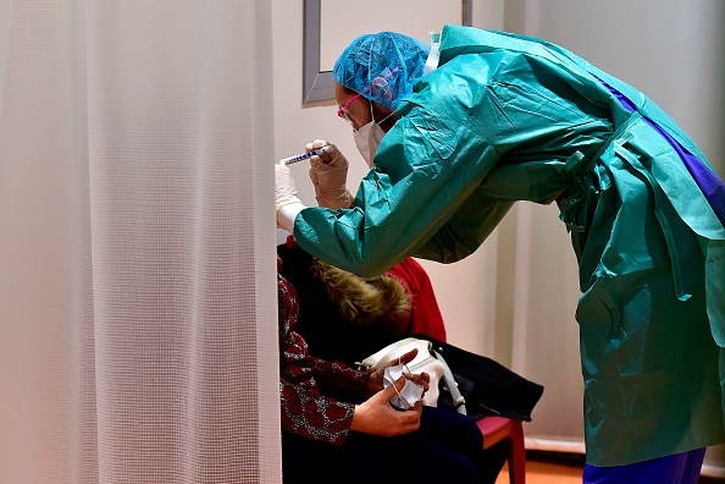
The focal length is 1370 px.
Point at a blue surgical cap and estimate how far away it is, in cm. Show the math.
Location: (382, 66)
Endpoints: (335, 73), (426, 58)
Size in pixels = sqrt((426 - 335)^2 + (73 - 58)^2) = 92 px
Physical size: about 21.2 cm
Distance = focal length * physical size / size in pixels = 1370 * 21.2 / 92 = 315.7 cm
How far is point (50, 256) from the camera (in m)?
2.486
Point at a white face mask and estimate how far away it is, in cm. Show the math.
Location: (370, 137)
Endpoints: (367, 166), (371, 104)
Size in pixels = sqrt((371 - 367)^2 + (166 - 104)^2) = 62 px
Physical size: about 14.6 cm
Distance = focal length * physical size / size in pixels = 1370 * 14.6 / 62 = 322.6 cm
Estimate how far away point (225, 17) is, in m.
2.481
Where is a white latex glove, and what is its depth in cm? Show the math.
Location: (330, 176)
Endpoints: (319, 139), (338, 208)
Size in pixels = sqrt((338 - 319)^2 + (208 - 139)^2) = 72 px
Physical size: about 18.9 cm
Distance = focal length * physical size / size in pixels = 1370 * 18.9 / 72 = 359.6 cm
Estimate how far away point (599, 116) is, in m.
2.850
